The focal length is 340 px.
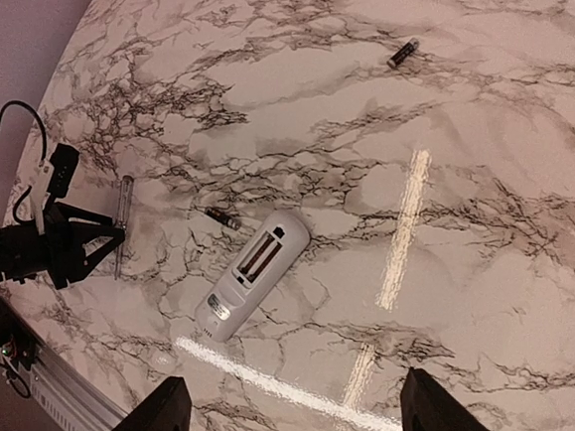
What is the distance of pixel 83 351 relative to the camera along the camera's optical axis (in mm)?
396

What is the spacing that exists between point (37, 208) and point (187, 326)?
0.208m

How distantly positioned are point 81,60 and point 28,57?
0.197 metres

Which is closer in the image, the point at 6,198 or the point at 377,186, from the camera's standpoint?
the point at 377,186

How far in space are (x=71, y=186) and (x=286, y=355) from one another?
0.413 meters

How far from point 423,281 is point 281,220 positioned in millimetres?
136

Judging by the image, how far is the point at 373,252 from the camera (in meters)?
0.290

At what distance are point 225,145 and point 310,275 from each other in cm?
16.9

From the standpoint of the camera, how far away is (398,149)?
0.299 meters

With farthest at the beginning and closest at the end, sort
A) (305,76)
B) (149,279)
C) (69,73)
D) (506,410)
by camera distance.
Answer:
(69,73) > (149,279) > (305,76) > (506,410)

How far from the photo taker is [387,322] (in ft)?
0.901

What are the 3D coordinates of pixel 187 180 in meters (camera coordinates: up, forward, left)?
(0.040, 0.376, 0.114)

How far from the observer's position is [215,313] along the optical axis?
12.16 inches

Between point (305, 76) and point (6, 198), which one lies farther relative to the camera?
point (6, 198)

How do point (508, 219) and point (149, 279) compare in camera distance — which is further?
point (149, 279)

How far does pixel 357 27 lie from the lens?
13.31 inches

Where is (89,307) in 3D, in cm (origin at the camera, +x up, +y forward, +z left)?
(-12.4, 40.3, 27.0)

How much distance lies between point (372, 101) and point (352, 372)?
254mm

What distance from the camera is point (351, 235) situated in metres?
0.300

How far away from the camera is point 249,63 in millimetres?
379

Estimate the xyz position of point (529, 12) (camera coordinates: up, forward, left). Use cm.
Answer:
(22.8, 26.9, -27.0)

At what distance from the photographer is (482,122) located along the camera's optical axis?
27.4 cm

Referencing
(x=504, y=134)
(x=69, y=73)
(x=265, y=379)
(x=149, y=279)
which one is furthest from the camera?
(x=69, y=73)
